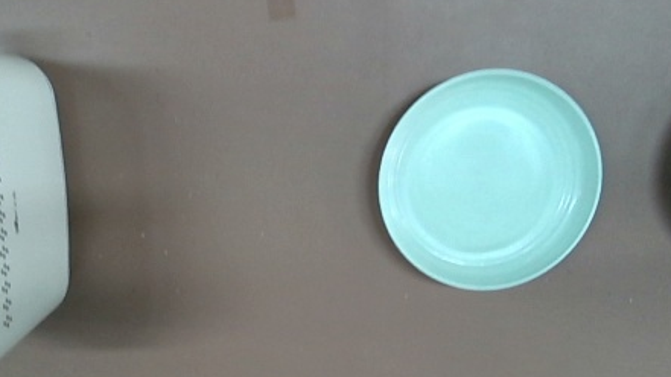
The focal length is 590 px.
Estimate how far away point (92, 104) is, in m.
0.548
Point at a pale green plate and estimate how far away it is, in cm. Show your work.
Position in the image: (492, 161)
Endpoints: (409, 260), (571, 99)
Apparent size = sqrt((571 - 409)**2 + (260 - 99)**2) = 228 px
Real size ~ 20.1 cm
Depth = focal length * real size / apparent size = 590 * 20.1 / 228 = 52.0 cm
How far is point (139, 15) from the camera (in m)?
0.533
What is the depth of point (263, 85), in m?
0.540
